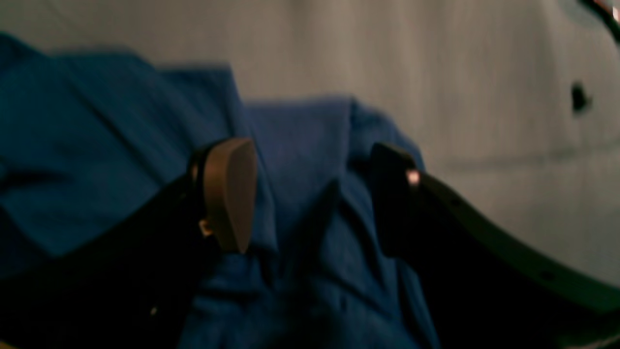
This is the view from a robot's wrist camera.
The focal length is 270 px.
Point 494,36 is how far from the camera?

15.5 centimetres.

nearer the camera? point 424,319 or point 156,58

Point 424,319.

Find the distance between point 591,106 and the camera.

15.1 centimetres.

